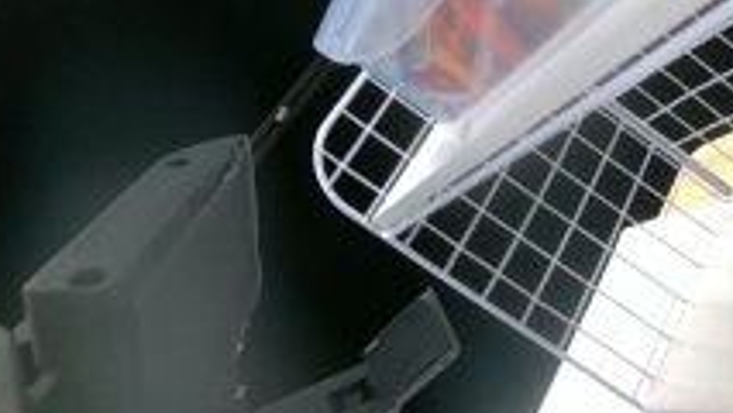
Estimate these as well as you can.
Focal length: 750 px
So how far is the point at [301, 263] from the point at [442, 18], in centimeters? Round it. approximately 120 cm
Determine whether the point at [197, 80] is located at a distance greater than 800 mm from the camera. yes
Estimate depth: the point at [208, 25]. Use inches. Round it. approximately 58 in
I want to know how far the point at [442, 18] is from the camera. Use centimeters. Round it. approximately 23 cm
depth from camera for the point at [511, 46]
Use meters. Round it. approximately 0.23 m
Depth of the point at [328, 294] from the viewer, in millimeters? approximately 1415 mm
